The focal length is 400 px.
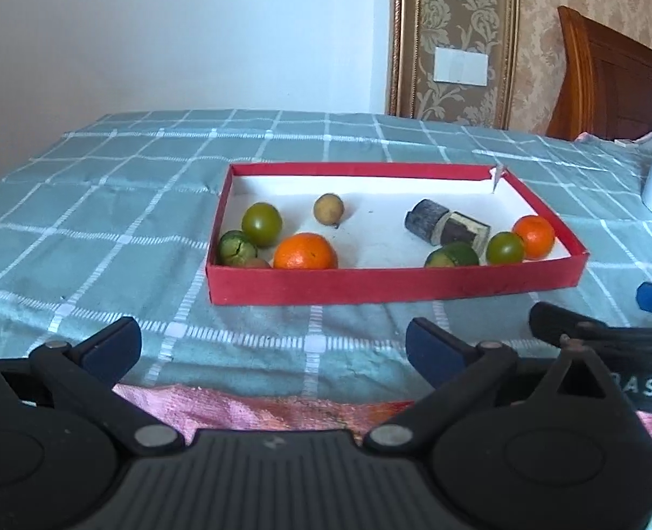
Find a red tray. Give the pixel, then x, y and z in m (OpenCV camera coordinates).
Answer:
(394, 286), at (0.047, 0.015, 0.273)

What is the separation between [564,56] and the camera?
1032 mm

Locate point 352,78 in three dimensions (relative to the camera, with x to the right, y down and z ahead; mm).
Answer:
(77, -471, 951)

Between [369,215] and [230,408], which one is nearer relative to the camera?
[230,408]

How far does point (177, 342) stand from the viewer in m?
0.24

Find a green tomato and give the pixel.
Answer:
(262, 225)

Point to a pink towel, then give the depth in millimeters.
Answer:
(264, 407), 190 millimeters

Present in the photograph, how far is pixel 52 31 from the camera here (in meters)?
0.67

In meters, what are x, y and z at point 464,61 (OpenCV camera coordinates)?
(0.377, -0.513, 0.908)

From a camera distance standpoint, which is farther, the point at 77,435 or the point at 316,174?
the point at 316,174

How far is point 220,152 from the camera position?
525mm

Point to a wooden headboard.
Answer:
(609, 75)

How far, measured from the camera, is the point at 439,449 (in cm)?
6.0

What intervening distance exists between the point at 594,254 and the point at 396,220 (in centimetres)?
22.5

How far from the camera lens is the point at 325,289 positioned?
0.27 metres

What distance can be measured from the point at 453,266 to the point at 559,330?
11.4 centimetres

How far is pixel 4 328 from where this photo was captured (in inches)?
8.60

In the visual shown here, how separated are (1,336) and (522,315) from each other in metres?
0.38

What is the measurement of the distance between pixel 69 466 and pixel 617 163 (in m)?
0.92

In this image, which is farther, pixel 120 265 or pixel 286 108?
pixel 286 108

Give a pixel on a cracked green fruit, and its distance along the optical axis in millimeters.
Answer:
(237,249), 287 millimeters

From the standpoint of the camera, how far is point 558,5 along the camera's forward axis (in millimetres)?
928

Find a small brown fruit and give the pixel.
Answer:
[327,209]
